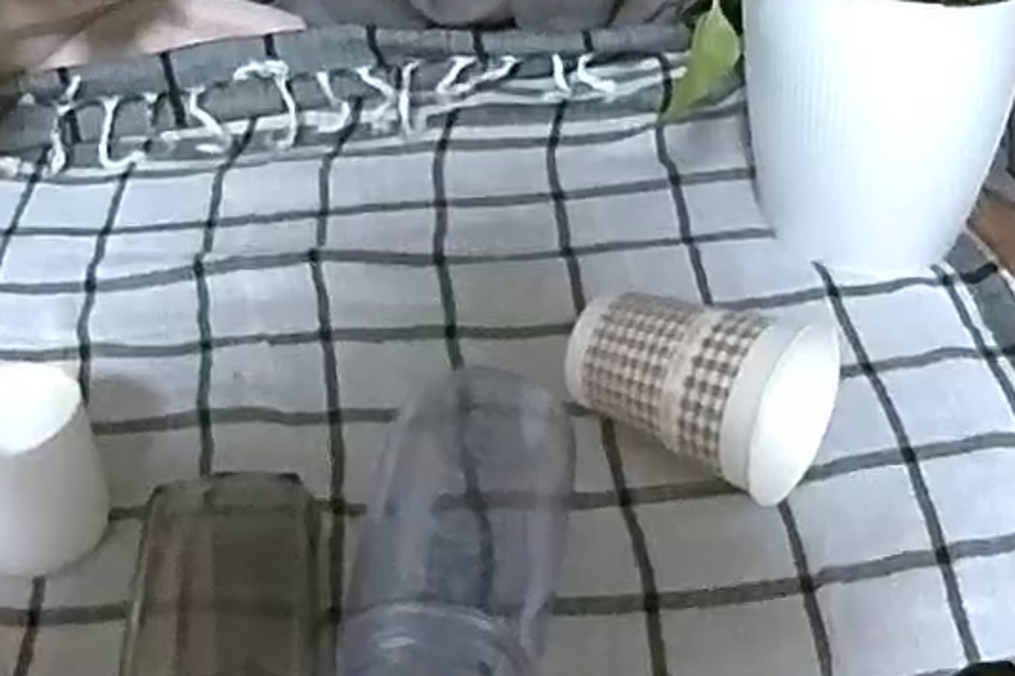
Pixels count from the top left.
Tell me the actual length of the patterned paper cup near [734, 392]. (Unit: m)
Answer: 0.106 m
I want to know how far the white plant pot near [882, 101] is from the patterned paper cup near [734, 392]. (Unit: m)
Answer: 0.158 m
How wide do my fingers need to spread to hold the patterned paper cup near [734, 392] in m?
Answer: 0.057 m
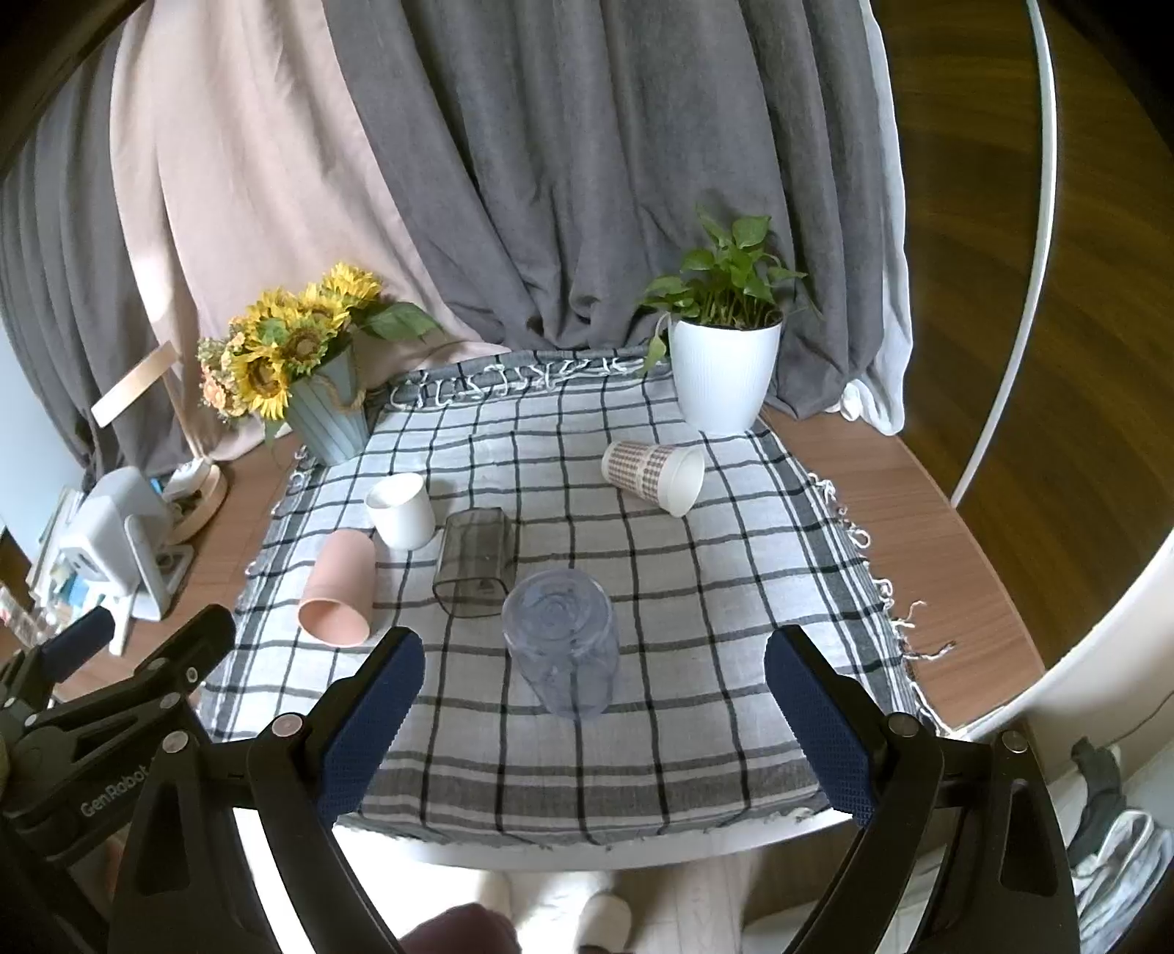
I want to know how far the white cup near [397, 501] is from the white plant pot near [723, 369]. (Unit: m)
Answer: 0.395 m
